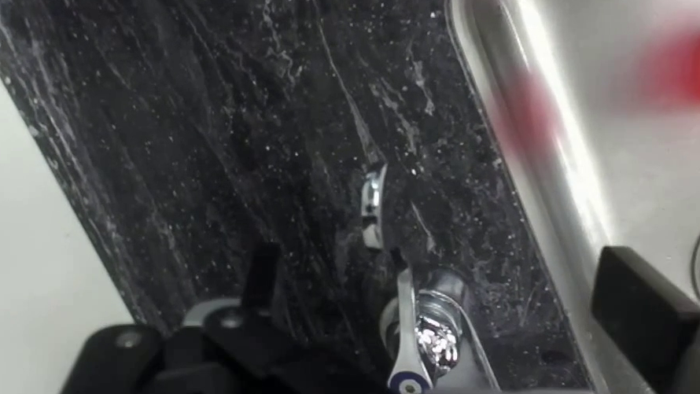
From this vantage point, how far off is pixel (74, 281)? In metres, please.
~0.200 m
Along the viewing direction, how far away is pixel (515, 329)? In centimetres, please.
~28.1 cm
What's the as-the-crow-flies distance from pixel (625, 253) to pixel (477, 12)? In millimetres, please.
~223 mm
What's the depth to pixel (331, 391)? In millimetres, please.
~88 mm
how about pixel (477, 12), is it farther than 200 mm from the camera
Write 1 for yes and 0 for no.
1
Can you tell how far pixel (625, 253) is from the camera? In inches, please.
~5.9 in
